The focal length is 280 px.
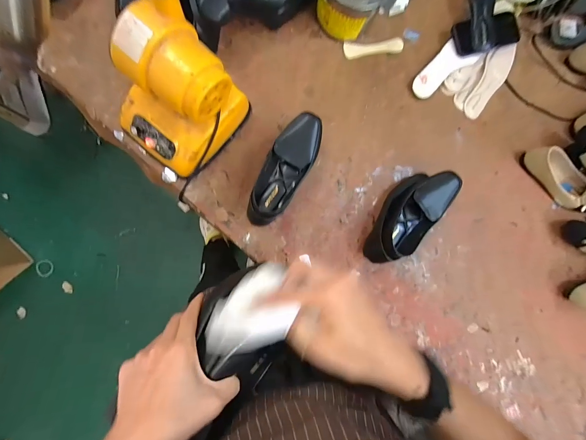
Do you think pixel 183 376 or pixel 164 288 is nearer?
pixel 183 376

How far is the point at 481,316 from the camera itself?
66.9 centimetres

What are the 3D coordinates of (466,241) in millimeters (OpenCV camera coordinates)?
(414, 52, 665)

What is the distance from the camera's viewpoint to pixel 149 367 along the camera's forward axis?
261 millimetres

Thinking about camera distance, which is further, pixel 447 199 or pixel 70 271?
pixel 70 271

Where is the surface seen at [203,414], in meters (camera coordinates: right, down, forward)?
(-0.082, 0.177, 0.254)

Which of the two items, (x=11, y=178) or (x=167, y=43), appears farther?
(x=11, y=178)

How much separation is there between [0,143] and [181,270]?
92.4 centimetres

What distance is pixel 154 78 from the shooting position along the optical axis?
1.380 feet

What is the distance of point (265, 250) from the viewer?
23.80 inches

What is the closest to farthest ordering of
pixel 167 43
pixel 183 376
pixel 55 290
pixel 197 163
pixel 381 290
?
pixel 183 376 → pixel 167 43 → pixel 197 163 → pixel 381 290 → pixel 55 290

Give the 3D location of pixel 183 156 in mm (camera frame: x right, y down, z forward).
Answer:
(-210, -122, 536)

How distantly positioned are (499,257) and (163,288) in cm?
124.6

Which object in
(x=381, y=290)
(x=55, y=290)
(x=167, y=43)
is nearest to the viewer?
(x=167, y=43)

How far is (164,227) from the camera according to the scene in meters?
1.245

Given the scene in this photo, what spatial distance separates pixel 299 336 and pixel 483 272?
24.57 inches

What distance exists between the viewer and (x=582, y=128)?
68.9 centimetres

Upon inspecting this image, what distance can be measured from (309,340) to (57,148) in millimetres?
1460

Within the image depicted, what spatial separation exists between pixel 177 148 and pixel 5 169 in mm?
1212

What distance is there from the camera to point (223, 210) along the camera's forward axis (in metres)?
0.594

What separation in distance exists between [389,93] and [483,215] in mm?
371

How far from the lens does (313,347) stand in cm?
22.7

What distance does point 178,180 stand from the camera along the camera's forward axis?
23.02 inches
